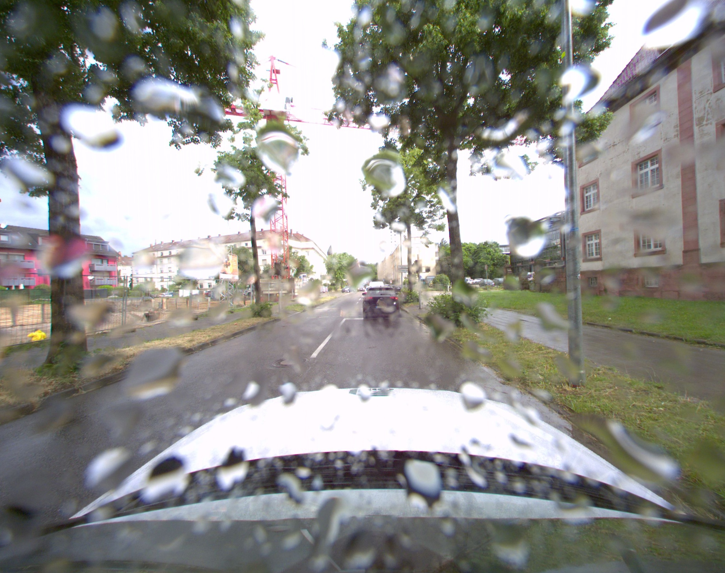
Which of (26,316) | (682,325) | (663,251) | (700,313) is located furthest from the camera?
(26,316)

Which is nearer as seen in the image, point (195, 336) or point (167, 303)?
point (195, 336)

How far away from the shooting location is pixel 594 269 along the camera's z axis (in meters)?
18.1

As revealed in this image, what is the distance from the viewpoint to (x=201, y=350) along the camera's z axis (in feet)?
25.2

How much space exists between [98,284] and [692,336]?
7539 cm

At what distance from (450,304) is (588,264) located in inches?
636

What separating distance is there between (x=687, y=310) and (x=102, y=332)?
39.8 m

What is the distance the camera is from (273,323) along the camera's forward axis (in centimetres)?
1289

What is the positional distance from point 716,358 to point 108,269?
76333 mm

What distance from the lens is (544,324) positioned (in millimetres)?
8278

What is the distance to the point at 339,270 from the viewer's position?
75680 millimetres

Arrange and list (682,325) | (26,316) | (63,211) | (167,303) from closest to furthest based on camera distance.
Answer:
(63,211) < (682,325) < (26,316) < (167,303)

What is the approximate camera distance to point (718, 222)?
11504 mm

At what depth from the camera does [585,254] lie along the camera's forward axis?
61.9 ft

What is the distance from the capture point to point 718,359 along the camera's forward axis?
445cm

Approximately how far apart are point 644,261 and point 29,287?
7765 centimetres

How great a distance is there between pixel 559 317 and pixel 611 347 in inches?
163

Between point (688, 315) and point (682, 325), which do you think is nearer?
point (682, 325)

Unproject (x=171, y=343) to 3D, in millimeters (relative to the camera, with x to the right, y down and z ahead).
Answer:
(-5205, 1541, 7558)

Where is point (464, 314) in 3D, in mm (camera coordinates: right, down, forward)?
(3269, 869, 8651)

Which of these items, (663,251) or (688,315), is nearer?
(688,315)

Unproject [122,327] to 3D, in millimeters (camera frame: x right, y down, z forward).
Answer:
(-8438, 1405, 9808)

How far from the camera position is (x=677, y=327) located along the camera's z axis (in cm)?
608
